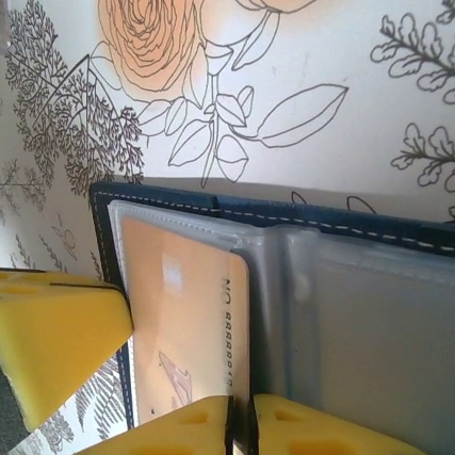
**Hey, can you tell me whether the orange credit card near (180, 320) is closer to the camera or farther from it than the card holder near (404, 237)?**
farther

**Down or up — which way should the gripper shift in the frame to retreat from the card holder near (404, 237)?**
down

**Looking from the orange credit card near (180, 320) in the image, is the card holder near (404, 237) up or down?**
up

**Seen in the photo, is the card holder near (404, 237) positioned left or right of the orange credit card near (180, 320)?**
right

